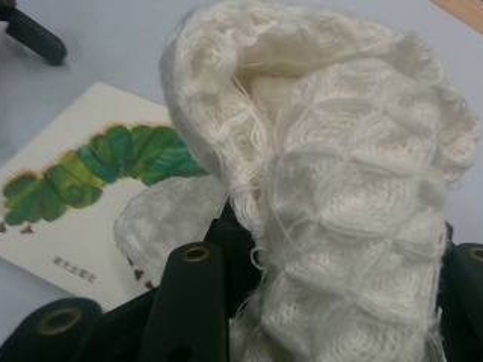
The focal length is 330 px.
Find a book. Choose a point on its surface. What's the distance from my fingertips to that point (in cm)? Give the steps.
Where the fingertips would meet: pixel (315, 199), depth ~ 11.2 cm
Book: pixel (46, 230), depth ~ 17.9 cm
Ahead = object depth - fingertip depth = 17.9 - 11.2 = 6.7 cm
Right of the fingertips ~ -14.3 cm
Down from the fingertips ~ 2.1 cm
Straight-line distance = sqrt(ahead**2 + right**2 + down**2) = sqrt(6.7**2 + (-14.3)**2 + 2.1**2) = 15.9 cm
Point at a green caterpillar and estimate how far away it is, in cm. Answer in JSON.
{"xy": [142, 153], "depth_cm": 20.9}
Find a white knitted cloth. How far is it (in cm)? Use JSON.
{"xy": [323, 118], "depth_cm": 7.1}
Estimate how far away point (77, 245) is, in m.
0.18
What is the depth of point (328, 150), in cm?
6.6
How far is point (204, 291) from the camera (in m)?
0.06
